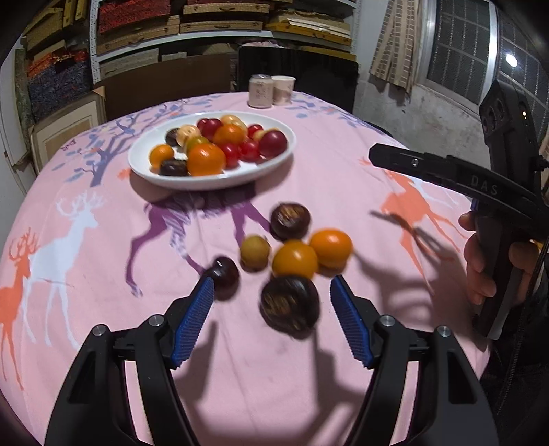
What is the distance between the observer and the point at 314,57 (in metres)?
1.110

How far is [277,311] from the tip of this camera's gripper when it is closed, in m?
0.024

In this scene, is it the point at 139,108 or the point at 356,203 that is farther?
the point at 139,108

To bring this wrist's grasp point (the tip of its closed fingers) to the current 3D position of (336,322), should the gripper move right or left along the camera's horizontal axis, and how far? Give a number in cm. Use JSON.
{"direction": "right", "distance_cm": 5.2}

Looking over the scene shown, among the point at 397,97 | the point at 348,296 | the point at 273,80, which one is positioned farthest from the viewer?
the point at 397,97

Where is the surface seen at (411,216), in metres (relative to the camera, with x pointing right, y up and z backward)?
(0.196, 0.014, -0.248)

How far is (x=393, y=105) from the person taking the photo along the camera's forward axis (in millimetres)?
1216

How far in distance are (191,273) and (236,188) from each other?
12.3 cm

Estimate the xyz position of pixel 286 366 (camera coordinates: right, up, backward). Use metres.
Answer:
(0.011, -0.099, -0.125)

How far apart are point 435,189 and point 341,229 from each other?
246mm

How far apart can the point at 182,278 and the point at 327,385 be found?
14.6 cm

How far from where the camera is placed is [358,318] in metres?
0.078

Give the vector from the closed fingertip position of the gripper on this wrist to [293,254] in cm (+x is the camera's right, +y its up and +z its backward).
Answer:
(1.7, 1.4, -2.6)

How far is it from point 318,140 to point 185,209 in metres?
0.277

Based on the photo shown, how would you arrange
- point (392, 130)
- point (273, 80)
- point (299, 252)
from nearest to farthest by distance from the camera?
point (299, 252) → point (273, 80) → point (392, 130)

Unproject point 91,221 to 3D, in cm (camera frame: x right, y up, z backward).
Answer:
(-22.8, 0.6, -19.6)

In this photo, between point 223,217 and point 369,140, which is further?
point 369,140

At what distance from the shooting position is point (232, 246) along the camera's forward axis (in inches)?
7.72

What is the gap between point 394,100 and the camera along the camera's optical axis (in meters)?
1.193

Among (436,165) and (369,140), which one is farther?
(369,140)

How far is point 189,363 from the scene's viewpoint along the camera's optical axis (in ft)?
0.394

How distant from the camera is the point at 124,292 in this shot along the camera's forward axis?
0.484 feet

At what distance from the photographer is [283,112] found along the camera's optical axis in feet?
1.590

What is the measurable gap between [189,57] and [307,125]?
3.595 ft

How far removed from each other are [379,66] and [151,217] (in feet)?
5.722

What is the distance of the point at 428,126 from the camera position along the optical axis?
3.391ft

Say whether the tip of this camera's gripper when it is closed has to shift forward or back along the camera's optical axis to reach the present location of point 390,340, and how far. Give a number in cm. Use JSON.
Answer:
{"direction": "back", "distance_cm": 6.9}
